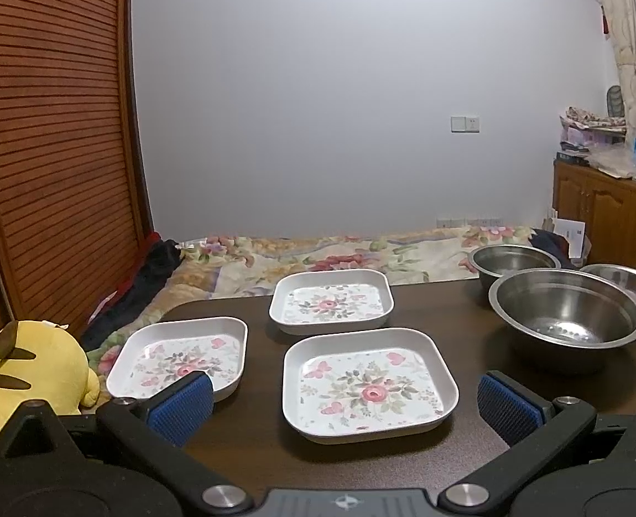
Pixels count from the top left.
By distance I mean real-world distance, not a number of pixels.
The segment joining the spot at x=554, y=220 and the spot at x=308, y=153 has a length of 1.5 meters.
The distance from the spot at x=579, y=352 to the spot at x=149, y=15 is 2.7 meters.
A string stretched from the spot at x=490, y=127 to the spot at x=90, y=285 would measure 2.2 meters.
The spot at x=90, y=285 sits 1.1 meters from the camera.
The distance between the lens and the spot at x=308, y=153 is 2.3 meters.
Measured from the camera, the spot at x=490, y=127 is 2.2 meters away.
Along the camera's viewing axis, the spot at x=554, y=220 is 2.1 meters out.
